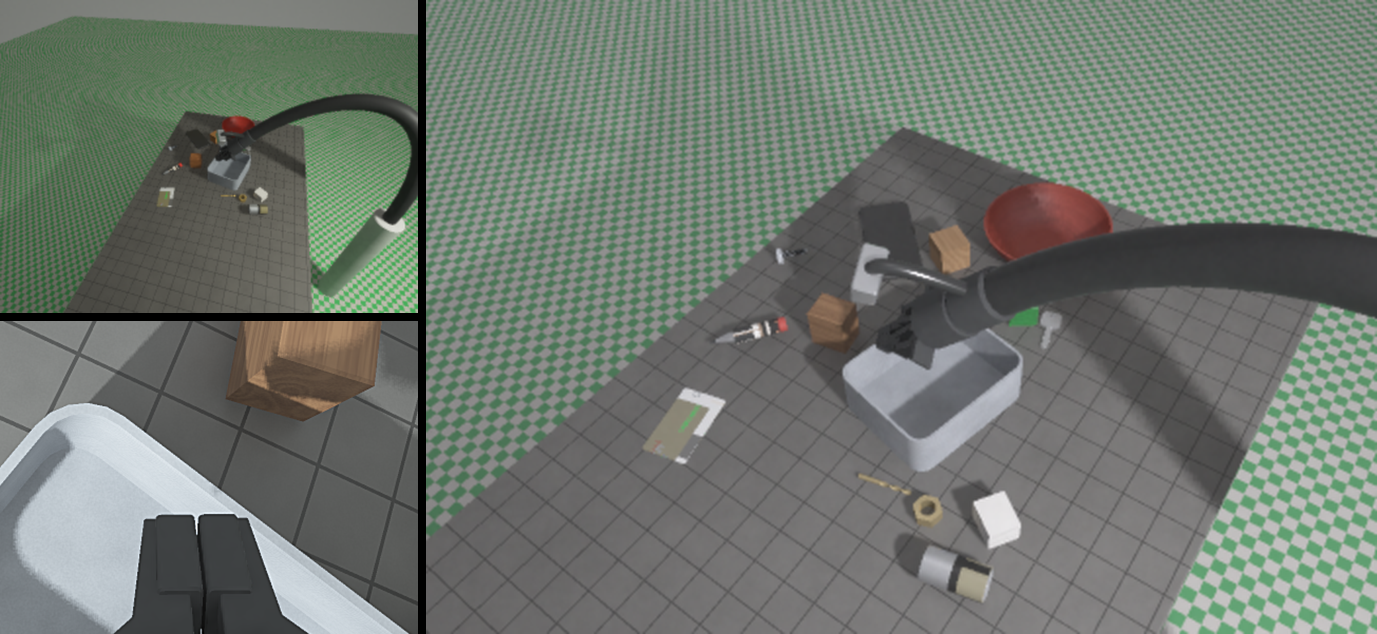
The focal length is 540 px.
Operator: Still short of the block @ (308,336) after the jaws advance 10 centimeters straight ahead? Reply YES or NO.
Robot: NO.
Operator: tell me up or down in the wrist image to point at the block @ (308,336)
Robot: Up.
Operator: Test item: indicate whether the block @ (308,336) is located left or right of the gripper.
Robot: Right.
